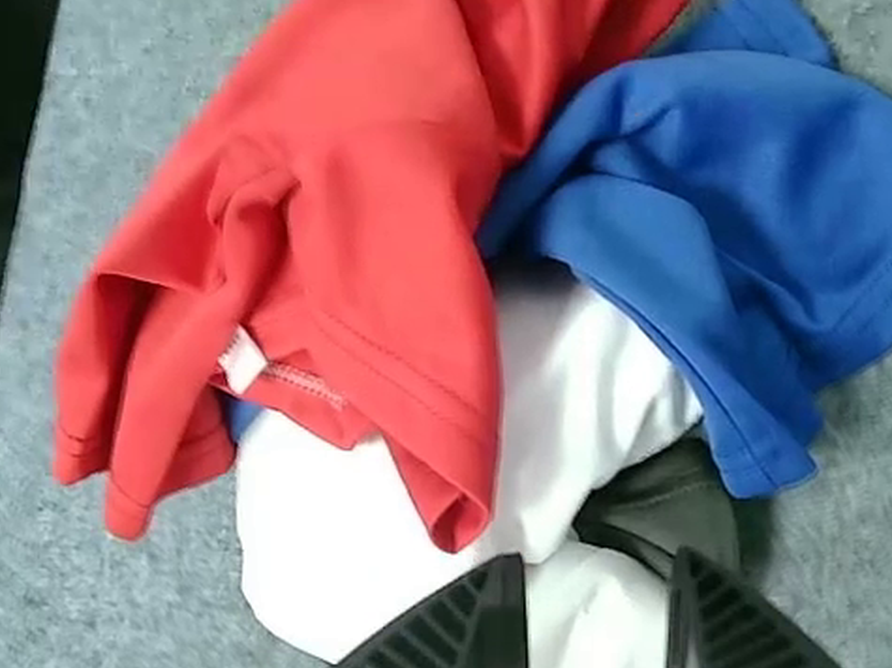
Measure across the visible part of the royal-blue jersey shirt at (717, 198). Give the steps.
True size ~ 11.5 cm
Edge pixels: (594, 80), (883, 356)
Apparent size = sqrt((883 - 594)**2 + (356 - 80)**2) = 400 px
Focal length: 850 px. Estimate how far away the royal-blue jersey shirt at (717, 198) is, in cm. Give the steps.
Distance = focal length * true size / apparent size = 850 * 11.5 / 400 = 24.4 cm
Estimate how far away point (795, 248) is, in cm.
25.2
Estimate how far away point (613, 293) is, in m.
0.21
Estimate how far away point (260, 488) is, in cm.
27.1
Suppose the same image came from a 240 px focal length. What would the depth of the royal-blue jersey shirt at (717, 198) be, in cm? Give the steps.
Distance = focal length * true size / apparent size = 240 * 11.5 / 400 = 6.9 cm
